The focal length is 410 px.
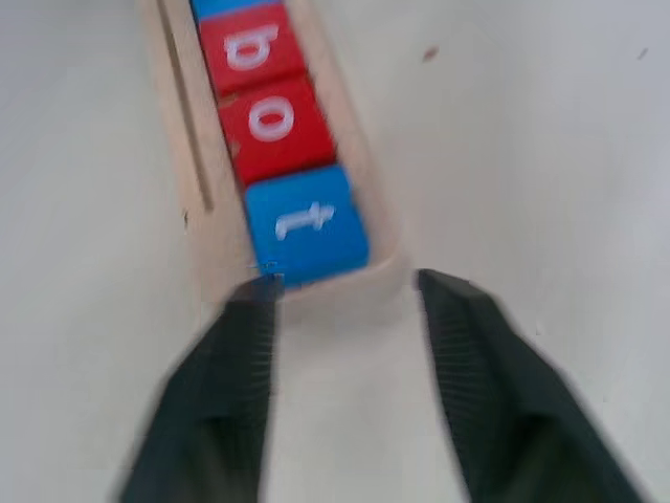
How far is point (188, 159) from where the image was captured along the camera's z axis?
4.88 inches

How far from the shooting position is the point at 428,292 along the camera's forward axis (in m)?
0.093

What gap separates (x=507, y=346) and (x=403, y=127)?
100mm

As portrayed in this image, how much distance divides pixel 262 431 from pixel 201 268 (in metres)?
0.053

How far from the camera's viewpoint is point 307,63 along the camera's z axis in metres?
0.133

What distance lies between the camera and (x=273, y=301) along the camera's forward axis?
0.086 meters

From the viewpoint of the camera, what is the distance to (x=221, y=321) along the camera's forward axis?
0.245 ft

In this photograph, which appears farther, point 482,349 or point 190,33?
point 190,33

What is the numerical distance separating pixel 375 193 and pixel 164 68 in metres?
0.081

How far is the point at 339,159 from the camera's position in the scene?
0.122 metres

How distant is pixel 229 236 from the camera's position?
0.116 metres

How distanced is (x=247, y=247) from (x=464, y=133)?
3.47 inches

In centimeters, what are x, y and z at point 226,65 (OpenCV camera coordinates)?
(-3.2, -5.7, 12.8)

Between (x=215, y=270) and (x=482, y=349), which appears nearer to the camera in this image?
(x=482, y=349)

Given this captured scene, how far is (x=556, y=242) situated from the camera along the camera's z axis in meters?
0.135

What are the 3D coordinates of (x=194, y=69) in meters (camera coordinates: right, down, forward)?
(-0.044, -0.059, 0.134)

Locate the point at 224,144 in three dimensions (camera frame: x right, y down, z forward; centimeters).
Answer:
(-3.1, -3.2, 12.5)

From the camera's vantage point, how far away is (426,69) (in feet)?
0.509

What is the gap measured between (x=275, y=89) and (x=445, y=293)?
0.269ft

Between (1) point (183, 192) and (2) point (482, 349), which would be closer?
(2) point (482, 349)

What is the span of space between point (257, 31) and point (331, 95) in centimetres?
3.2
